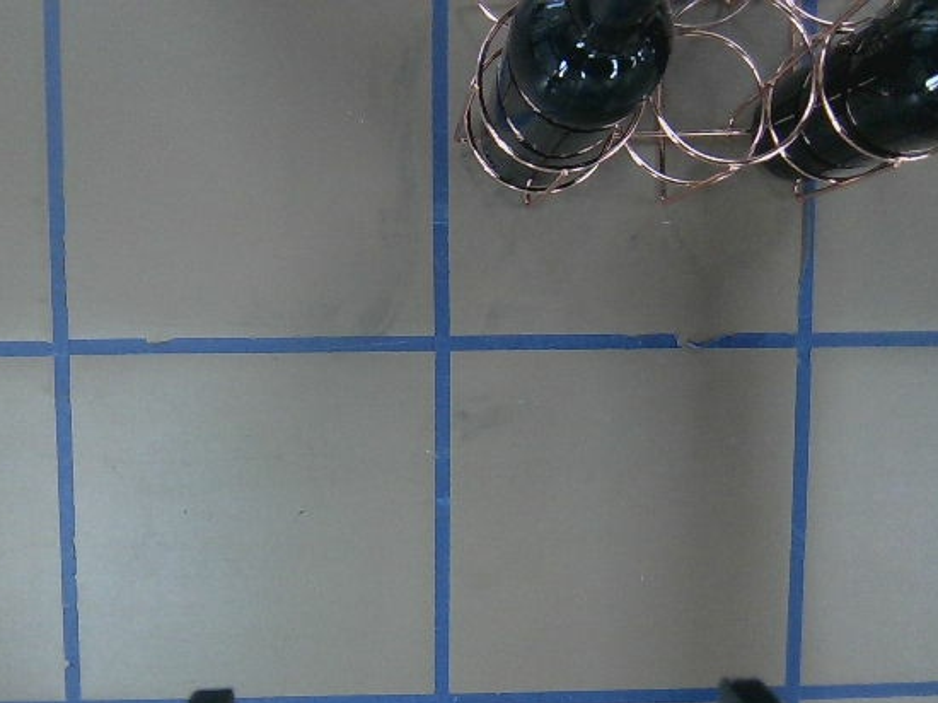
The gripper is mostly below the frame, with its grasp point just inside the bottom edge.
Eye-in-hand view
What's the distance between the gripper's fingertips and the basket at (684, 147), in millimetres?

around 399mm

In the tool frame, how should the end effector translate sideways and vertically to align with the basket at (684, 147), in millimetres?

147mm right / 184mm up

